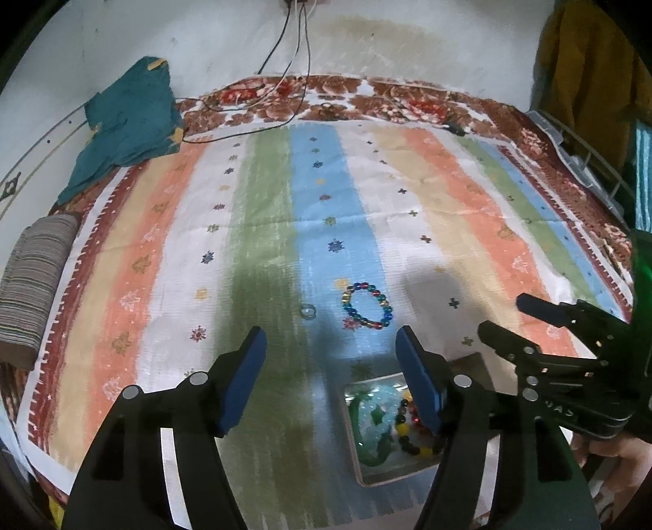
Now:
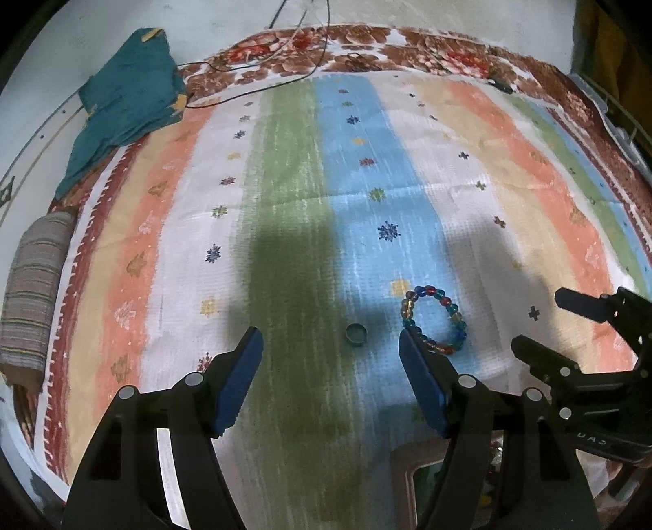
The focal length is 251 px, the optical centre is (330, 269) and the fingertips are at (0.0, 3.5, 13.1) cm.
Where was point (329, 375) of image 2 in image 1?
[288, 338]
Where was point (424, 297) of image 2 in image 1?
[360, 290]
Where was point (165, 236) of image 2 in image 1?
[168, 244]
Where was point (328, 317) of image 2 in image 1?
[289, 301]
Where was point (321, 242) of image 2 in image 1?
[286, 252]
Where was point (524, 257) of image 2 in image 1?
[446, 264]
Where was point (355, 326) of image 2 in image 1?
[308, 307]
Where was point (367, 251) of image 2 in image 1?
[319, 259]
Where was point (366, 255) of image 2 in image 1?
[318, 261]
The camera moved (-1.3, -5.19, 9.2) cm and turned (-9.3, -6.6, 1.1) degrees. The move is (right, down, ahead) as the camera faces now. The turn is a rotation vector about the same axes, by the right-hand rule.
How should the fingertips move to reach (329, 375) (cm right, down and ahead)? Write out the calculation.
Match in image 1: (288, 338)
Lens distortion: small
Corrected for the turn = (288, 338) rotated by (9.3, 6.6, -1.1) degrees = (319, 296)
Shift in y = 296 − 375 = -79 px
Pixels from centre = 296 − 269 = 27 px
Depth = (focal length × move down − pixels from centre × move ahead) / shift = (251 × (-5.19) − 27 × 9.2) / (-79) = (-1302.69 − 248.4) / (-79) = -1551.09 / (-79) = 19.6 cm
Right of the camera ≈ -0.1 cm
Down from the camera ≈ 8.8 cm
From the fingertips = (right, down, depth) − fingertips = (-0.1, 8.8, 19.6) − (0.0, 3.5, 13.1) = (-0.1, 5.3, 6.5) cm
Would closing now pinch that exact spot? no
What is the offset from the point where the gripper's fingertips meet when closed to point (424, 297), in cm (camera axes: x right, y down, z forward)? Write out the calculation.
Match in image 1: (360, 290)
Lens distortion: small
Corrected for the turn = (360, 290) rotated by (9.3, 6.6, -1.1) degrees = (390, 248)
Shift in y = 248 − 297 = -49 px
Pixels from centre = 248 − 269 = -21 px
Depth = (focal length × move down − pixels from centre × move ahead) / shift = (251 × (-5.19) − (-21) × 9.2) / (-49) = (-1302.69 − (-193.2)) / (-49) = -1109.49 / (-49) = 22.6 cm
Right of the camera ≈ 9.0 cm
Down from the camera ≈ 2.7 cm
From the fingertips = (right, down, depth) − fingertips = (9.0, 2.7, 22.6) − (0.0, 3.5, 13.1) = (9.0, -0.8, 9.5) cm
Would closing now pinch that exact spot? no
